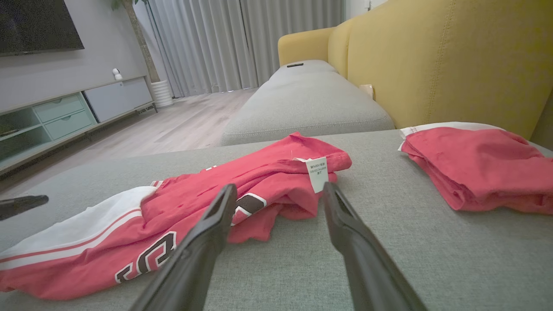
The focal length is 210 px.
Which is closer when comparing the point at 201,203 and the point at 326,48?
the point at 201,203

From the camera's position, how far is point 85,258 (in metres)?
0.214

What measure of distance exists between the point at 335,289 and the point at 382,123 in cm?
58.1

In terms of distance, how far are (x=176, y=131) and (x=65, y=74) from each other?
4.597 ft

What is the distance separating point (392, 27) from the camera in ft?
2.217

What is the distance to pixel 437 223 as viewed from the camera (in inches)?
8.15

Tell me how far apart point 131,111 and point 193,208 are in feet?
9.632

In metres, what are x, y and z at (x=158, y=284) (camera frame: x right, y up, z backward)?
(-0.033, -0.032, -0.059)

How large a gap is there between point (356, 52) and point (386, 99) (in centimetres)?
61.4

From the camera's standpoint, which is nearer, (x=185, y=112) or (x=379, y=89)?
(x=379, y=89)

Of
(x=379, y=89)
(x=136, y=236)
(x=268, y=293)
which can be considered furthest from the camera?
(x=379, y=89)

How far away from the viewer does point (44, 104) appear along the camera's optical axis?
64.10 inches

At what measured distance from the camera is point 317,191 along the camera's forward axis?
227 mm

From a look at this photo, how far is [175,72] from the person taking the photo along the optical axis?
378.5 cm

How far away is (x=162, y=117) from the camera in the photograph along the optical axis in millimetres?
2685

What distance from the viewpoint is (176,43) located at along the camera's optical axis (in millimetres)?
3543

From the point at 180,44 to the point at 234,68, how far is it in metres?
0.990

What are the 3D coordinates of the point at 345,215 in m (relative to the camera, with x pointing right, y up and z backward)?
(0.027, -0.017, -0.084)

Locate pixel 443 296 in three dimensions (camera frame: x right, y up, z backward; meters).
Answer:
(0.126, -0.094, -0.155)

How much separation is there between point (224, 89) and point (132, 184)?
12.674ft

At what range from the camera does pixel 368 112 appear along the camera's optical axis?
0.647m

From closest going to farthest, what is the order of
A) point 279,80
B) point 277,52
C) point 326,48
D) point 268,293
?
1. point 268,293
2. point 279,80
3. point 326,48
4. point 277,52

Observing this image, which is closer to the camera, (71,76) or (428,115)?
(428,115)
